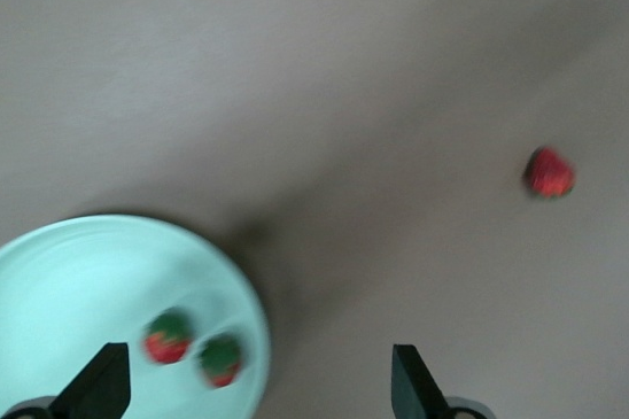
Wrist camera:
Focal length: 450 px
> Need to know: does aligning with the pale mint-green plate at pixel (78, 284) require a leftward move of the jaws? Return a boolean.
true
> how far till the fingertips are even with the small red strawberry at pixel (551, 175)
17.6 cm
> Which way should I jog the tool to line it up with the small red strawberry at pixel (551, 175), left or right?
right
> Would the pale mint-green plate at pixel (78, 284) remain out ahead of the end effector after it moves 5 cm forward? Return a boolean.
true
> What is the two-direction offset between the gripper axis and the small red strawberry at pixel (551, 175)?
right: 20.8 cm, up: 5.5 cm
